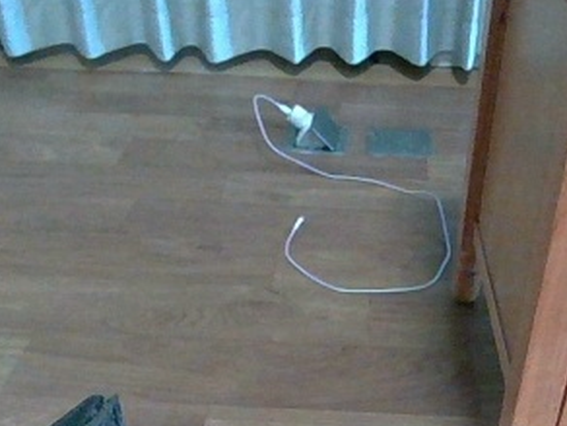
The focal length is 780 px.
- the white plug @ (301,117) ↔ the spot at pixel (150,298) distance: 1.9 feet
- more distant: the spot at pixel (150,298) or the white plug @ (301,117): the white plug @ (301,117)
- the spot at pixel (534,345) / the spot at pixel (191,183) distance: 2.8 feet
